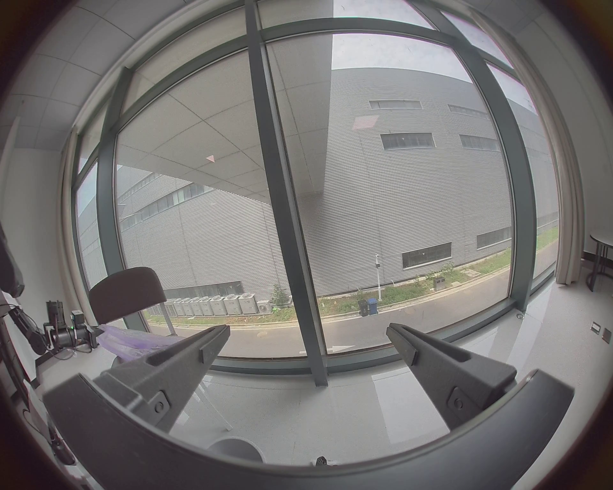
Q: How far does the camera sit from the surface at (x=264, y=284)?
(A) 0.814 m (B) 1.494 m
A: (A) 0.814 m
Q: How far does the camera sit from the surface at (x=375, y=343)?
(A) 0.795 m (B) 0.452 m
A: (A) 0.795 m
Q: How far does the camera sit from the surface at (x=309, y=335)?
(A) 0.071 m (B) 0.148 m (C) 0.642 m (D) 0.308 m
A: (C) 0.642 m
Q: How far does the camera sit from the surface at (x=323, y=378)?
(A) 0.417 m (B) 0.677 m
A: (B) 0.677 m
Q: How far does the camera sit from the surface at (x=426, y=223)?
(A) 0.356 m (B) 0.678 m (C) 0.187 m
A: (B) 0.678 m
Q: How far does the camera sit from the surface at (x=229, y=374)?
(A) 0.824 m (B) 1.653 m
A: (A) 0.824 m
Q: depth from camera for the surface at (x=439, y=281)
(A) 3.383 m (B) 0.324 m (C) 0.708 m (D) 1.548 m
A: (C) 0.708 m
